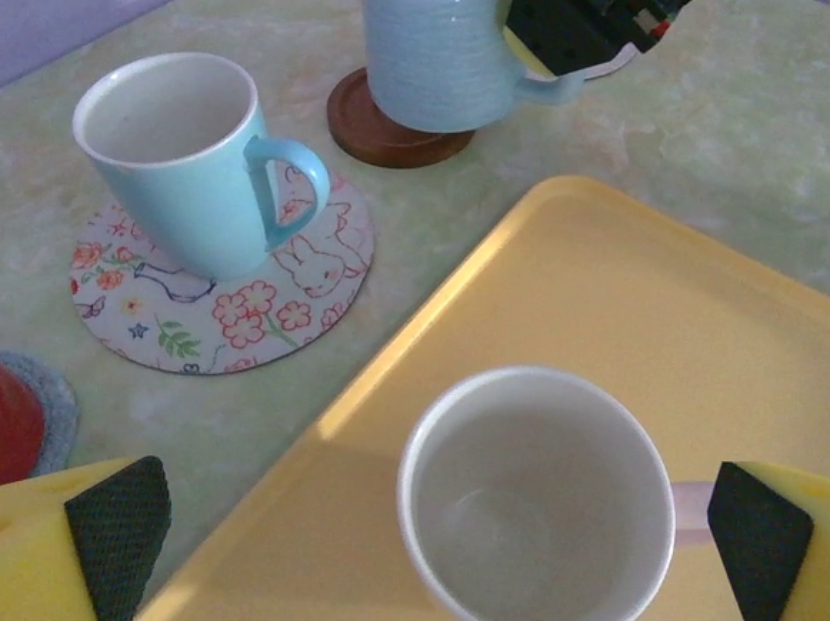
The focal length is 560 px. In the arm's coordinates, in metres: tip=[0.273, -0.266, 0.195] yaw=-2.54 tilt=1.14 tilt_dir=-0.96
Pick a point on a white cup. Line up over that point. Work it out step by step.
White cup: at (539, 503)
Going straight down, the gripper lands at: (436, 593)
Offset right in the image: about 0.045 m
Offset up in the image: about 0.036 m
Image right, in the arm's axes = (cos(yaw), sin(yaw)) = (cos(-2.54), sin(-2.54)) = (-0.824, -0.566)
Image up, in the arm's axes = (-sin(yaw), cos(yaw)) = (0.566, -0.824)
Move = offset right * image right + offset up * image up = 0.045 * (-0.824, -0.566) + 0.036 * (0.566, -0.824) = (-0.017, -0.055) m
New position = tip + move = (0.273, -0.266) + (-0.017, -0.055) = (0.256, -0.321) m
Distance to move = sqrt((-0.017)^2 + (-0.055)^2) = 0.058 m
Already lined up (within 0.02 m)? 0.058 >= 0.02, so no
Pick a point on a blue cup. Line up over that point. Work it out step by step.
Blue cup: at (170, 129)
Going straight down, the gripper lands at: (436, 593)
Offset right in the image: about -0.145 m
Offset up in the image: about 0.205 m
Image right, in the arm's axes = (cos(yaw), sin(yaw)) = (cos(-2.54), sin(-2.54)) = (-0.824, -0.566)
Image up, in the arm's axes = (-sin(yaw), cos(yaw)) = (0.566, -0.824)
Move = offset right * image right + offset up * image up = -0.145 * (-0.824, -0.566) + 0.205 * (0.566, -0.824) = (0.236, -0.087) m
New position = tip + move = (0.273, -0.266) + (0.236, -0.087) = (0.509, -0.353) m
Distance to move = sqrt(0.236^2 + (-0.087)^2) = 0.252 m
Already lined up (within 0.02 m)? 0.252 >= 0.02, so no
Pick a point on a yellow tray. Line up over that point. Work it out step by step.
Yellow tray: at (733, 360)
Going straight down, the gripper lands at: (436, 593)
Offset right in the image: about 0.159 m
Offset up in the image: about 0.115 m
Image right, in the arm's axes = (cos(yaw), sin(yaw)) = (cos(-2.54), sin(-2.54)) = (-0.824, -0.566)
Image up, in the arm's axes = (-sin(yaw), cos(yaw)) = (0.566, -0.824)
Move = offset right * image right + offset up * image up = 0.159 * (-0.824, -0.566) + 0.115 * (0.566, -0.824) = (-0.066, -0.185) m
New position = tip + move = (0.273, -0.266) + (-0.066, -0.185) = (0.207, -0.451) m
Distance to move = sqrt((-0.066)^2 + (-0.185)^2) = 0.196 m
Already lined up (within 0.02 m)? 0.196 >= 0.02, so no
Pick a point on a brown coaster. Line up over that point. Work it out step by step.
Brown coaster: at (362, 129)
Going straight down, the gripper lands at: (436, 593)
Offset right in the image: about -0.057 m
Offset up in the image: about 0.284 m
Image right, in the arm's axes = (cos(yaw), sin(yaw)) = (cos(-2.54), sin(-2.54)) = (-0.824, -0.566)
Image up, in the arm's axes = (-sin(yaw), cos(yaw)) = (0.566, -0.824)
Move = offset right * image right + offset up * image up = -0.057 * (-0.824, -0.566) + 0.284 * (0.566, -0.824) = (0.208, -0.202) m
New position = tip + move = (0.273, -0.266) + (0.208, -0.202) = (0.481, -0.468) m
Distance to move = sqrt(0.208^2 + (-0.202)^2) = 0.290 m
Already lined up (within 0.02 m)? 0.290 >= 0.02, so no
